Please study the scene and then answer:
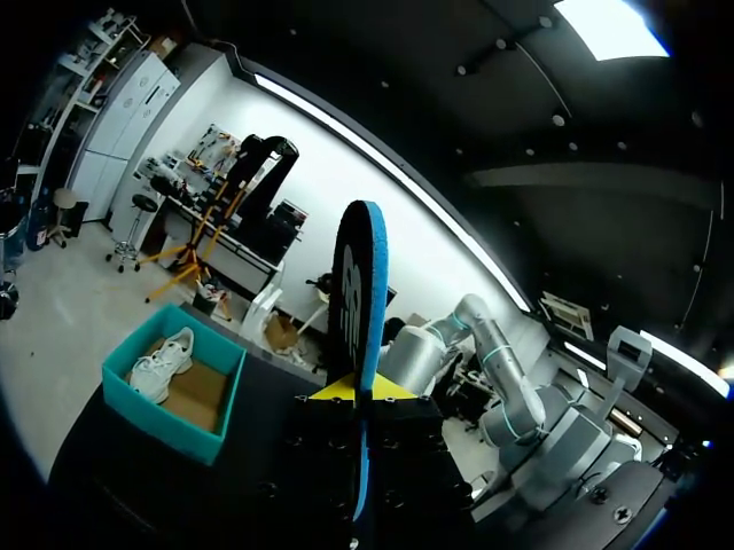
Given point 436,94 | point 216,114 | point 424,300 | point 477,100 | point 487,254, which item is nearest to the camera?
point 477,100

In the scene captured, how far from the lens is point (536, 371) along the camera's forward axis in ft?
14.749

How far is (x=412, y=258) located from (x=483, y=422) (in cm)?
304.9

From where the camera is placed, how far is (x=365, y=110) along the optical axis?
2.452 m

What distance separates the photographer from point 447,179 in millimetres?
2948

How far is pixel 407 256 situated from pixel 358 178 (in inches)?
51.15

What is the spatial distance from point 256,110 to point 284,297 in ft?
8.599

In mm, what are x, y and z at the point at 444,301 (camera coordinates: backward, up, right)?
(-3824, -346, 1296)

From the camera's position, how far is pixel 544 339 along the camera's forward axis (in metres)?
4.350

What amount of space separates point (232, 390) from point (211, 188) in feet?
8.178

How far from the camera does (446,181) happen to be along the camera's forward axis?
9.694 ft

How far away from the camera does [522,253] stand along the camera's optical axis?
11.645 ft

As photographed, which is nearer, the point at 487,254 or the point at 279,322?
the point at 279,322

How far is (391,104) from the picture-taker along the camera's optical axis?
246.2cm

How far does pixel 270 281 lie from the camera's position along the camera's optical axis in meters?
2.898

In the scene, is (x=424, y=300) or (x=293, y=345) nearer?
(x=293, y=345)

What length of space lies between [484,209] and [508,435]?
340.3 cm

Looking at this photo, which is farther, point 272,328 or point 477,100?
point 272,328

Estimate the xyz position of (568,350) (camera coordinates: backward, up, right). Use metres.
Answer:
(-3.942, -1.590, 4.658)

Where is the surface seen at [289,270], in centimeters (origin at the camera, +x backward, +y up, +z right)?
(-304.1, 12.8, -98.1)

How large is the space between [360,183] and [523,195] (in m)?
2.248

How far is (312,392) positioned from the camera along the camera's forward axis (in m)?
0.941

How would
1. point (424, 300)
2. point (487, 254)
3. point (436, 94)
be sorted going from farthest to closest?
point (424, 300)
point (487, 254)
point (436, 94)
